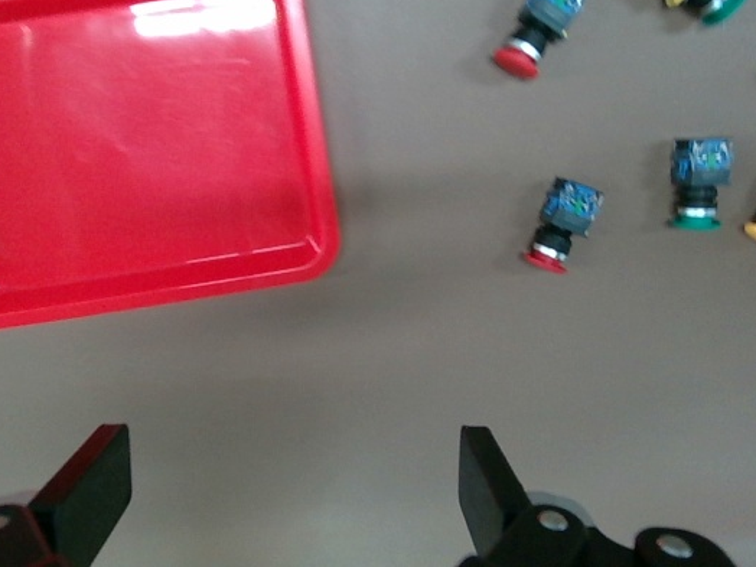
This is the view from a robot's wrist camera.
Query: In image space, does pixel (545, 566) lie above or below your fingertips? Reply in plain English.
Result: In the image, pixel (545, 566) is below the fingertips.
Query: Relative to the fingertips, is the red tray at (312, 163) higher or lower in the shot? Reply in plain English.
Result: In the shot, the red tray at (312, 163) appears higher than the fingertips.
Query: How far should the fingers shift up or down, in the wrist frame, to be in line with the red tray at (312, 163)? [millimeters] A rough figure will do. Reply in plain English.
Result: Offset is 88 millimeters up.
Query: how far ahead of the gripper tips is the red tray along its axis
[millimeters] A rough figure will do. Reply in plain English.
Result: Still 288 millimeters.
